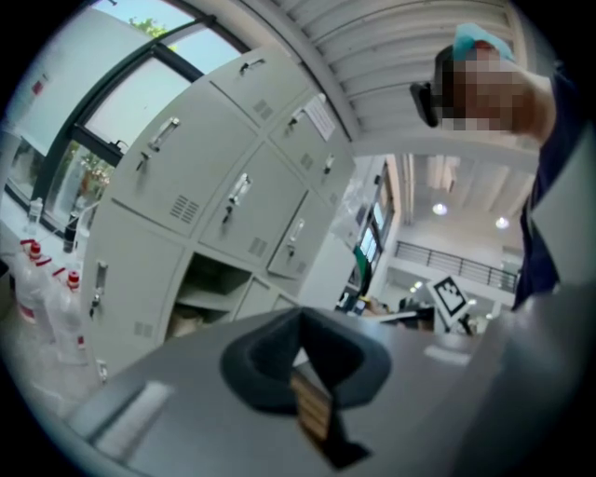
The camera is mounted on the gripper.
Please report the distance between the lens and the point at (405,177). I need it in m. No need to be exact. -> 3.74 m.
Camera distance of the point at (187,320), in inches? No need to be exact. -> 19 in.
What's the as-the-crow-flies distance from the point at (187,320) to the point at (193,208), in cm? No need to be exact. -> 51 cm.
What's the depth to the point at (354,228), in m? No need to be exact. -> 2.01 m.
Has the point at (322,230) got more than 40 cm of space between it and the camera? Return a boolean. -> True
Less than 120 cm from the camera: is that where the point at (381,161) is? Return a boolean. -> False
